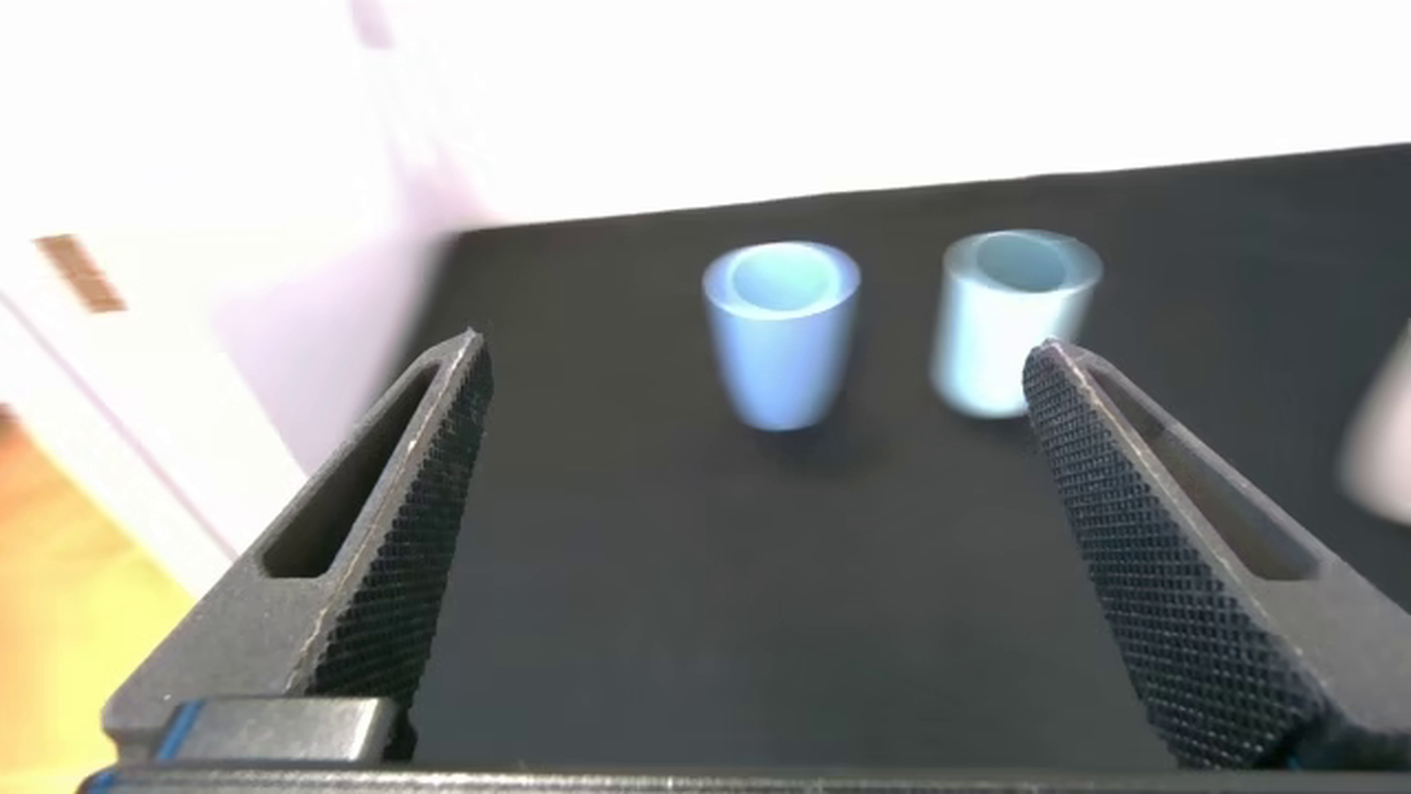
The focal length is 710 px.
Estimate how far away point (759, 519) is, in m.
0.42
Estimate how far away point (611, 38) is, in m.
0.62
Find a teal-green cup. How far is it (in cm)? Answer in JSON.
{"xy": [1015, 320], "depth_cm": 39.6}
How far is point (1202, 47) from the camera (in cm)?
62.3
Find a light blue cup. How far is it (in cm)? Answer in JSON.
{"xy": [783, 331], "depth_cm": 40.0}
